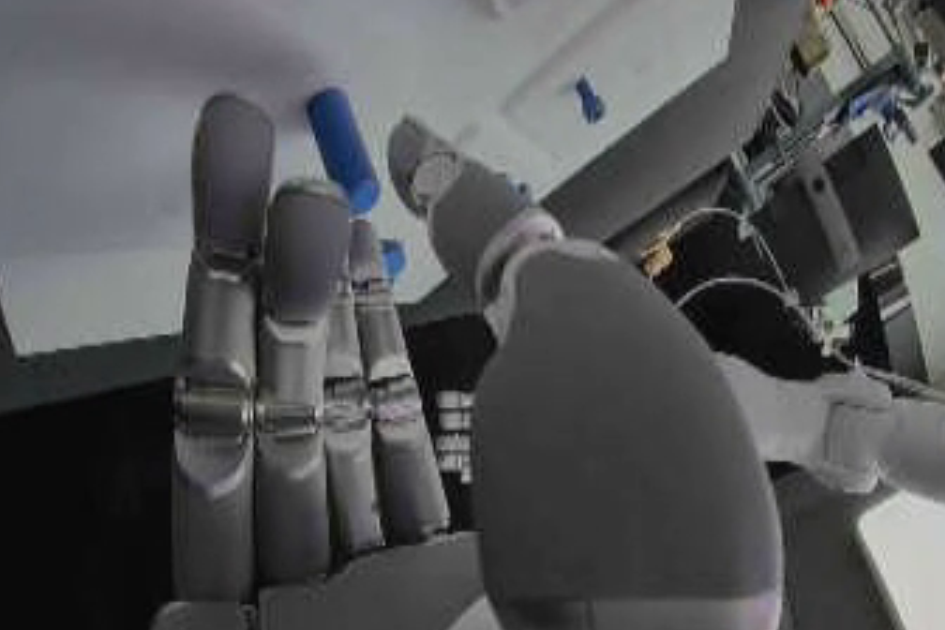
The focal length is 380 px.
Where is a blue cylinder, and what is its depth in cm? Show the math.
Pixel: (347, 158)
Endpoints: (321, 90), (365, 212)
Apparent size = √((365 - 321)² + (212 - 90)²) = 130 px
Real size ≈ 4.2 cm
Distance = focal length · real size / apparent size = 380 · 4.2 / 130 = 12.3 cm
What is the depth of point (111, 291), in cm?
15.1
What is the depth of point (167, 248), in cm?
15.3
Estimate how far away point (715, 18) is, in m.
0.191
